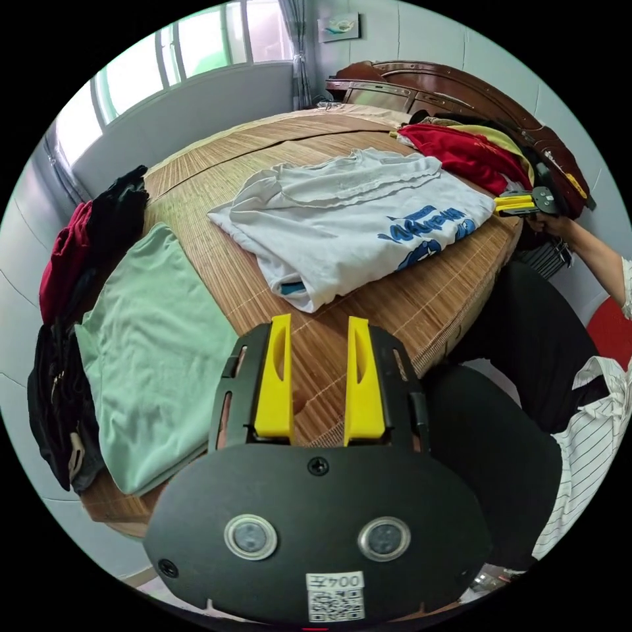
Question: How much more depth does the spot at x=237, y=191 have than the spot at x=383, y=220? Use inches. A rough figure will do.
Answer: 4 inches.

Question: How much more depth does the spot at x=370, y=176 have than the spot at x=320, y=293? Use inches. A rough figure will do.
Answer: 6 inches.

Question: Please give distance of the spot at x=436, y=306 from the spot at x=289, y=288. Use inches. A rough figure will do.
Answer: 8 inches.

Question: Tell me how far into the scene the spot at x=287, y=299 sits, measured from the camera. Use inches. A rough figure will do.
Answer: 10 inches.

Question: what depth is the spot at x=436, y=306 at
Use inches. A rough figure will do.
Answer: 9 inches.

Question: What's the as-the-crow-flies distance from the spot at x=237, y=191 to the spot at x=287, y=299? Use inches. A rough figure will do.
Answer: 15 inches.

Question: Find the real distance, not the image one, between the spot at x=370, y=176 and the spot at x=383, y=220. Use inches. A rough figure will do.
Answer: 8 inches.

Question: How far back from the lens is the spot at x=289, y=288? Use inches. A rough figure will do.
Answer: 9 inches.

